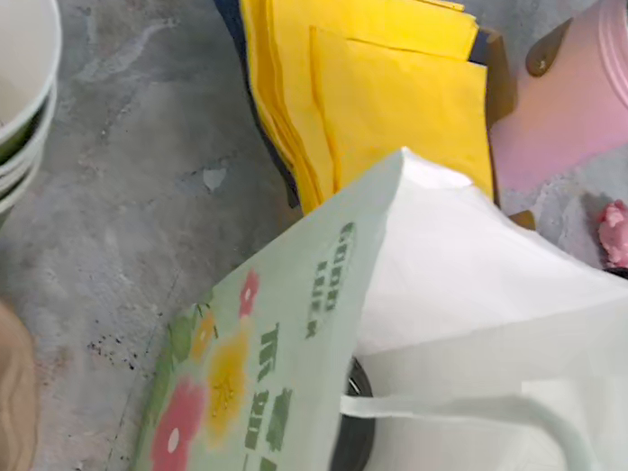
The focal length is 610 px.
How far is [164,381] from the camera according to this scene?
0.343 meters

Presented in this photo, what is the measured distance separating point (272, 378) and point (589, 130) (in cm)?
41.5

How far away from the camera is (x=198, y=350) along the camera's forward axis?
289mm

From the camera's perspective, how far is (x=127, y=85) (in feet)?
1.411

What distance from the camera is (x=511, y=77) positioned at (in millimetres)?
550

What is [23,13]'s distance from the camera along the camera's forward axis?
9.11 inches

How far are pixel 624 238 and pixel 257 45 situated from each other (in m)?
0.418

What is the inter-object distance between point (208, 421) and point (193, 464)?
1.9 cm

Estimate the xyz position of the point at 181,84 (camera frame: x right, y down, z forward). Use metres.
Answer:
(-0.097, -0.098, 0.451)

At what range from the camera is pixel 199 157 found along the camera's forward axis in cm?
44.3

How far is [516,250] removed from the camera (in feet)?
0.758

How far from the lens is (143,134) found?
427 millimetres

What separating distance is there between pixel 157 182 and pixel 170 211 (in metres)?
0.021

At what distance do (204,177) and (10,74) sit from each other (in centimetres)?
18.8

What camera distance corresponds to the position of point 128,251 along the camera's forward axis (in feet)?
1.309

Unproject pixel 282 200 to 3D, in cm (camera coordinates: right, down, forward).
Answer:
(-2.6, -2.1, 46.9)

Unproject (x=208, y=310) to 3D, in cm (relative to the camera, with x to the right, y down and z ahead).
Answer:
(-5.3, 3.7, 29.9)
